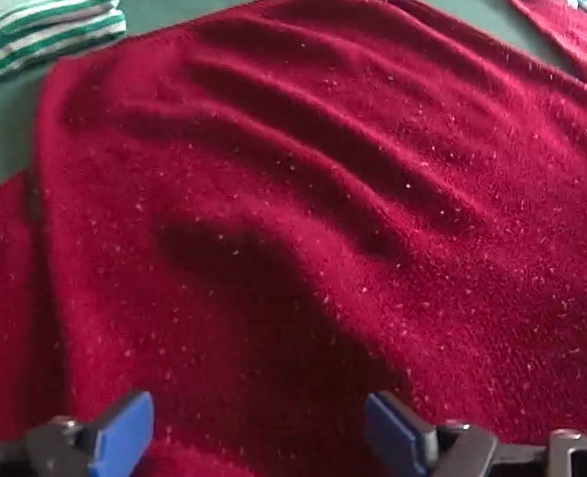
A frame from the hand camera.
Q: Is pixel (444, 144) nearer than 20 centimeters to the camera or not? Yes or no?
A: No.
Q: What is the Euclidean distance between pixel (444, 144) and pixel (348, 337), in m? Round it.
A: Approx. 0.17 meters.
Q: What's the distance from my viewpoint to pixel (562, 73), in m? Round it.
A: Approx. 0.39 meters.
